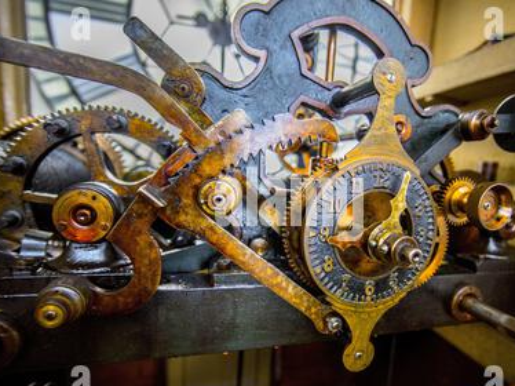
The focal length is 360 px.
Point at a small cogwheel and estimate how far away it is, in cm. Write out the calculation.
Location: (456, 200)
Edges: (452, 225), (460, 177)
Span in the image = √((460 - 452)² + (225 - 177)²) = 49 px
True span ≈ 8.6 cm
Depth = focal length × true span / span in the image = 360 × 8.6 / 49 = 63.2 cm
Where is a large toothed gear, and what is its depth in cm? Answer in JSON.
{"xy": [50, 139], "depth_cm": 57.9}
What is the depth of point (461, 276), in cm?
66.1
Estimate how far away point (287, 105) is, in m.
0.616
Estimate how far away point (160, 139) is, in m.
0.642
